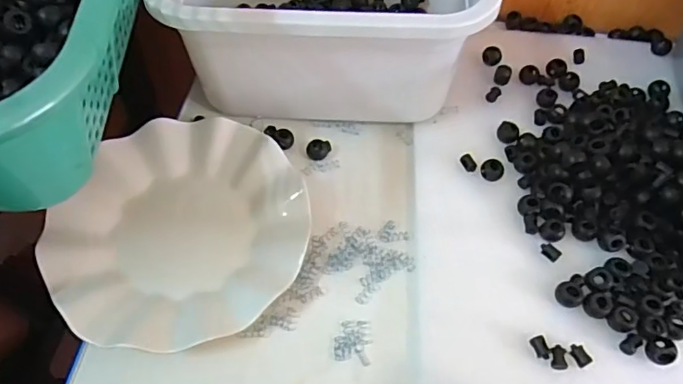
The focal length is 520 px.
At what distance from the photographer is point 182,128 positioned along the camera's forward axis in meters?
0.42

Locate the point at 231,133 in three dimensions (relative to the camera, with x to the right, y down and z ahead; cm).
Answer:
(-8.9, -4.7, 42.2)

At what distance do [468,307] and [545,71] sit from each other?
25.0cm

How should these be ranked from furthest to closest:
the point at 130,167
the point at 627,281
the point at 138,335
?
the point at 130,167 → the point at 627,281 → the point at 138,335

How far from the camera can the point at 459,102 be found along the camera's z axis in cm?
46.2

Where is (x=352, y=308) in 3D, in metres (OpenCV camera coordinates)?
(0.008, 0.081, 0.365)

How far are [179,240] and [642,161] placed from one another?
35.2 centimetres

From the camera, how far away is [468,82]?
47.6cm

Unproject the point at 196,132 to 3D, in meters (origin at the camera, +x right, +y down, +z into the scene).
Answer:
(-0.118, -0.049, 0.425)

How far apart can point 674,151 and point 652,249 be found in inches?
3.18

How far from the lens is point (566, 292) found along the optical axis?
1.193 feet

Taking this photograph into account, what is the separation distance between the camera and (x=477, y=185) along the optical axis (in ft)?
1.36

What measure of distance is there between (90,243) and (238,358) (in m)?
0.14

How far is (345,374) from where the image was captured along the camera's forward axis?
13.45 inches

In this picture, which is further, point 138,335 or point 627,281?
point 627,281

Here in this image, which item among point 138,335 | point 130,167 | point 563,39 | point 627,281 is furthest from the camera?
point 563,39

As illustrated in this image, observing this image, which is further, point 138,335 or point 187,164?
point 187,164

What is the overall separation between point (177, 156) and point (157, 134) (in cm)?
2.6

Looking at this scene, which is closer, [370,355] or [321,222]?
[370,355]

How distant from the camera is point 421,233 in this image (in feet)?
1.29

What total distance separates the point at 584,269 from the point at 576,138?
0.367 feet

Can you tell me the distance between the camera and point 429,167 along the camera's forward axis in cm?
42.7

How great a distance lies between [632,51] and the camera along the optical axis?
0.52 metres
